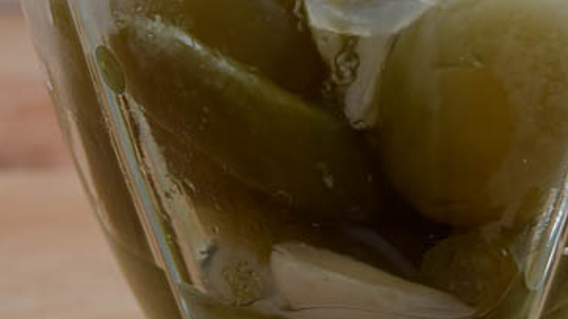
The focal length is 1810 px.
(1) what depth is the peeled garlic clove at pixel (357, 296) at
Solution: Roughly 0.328m from the viewpoint.
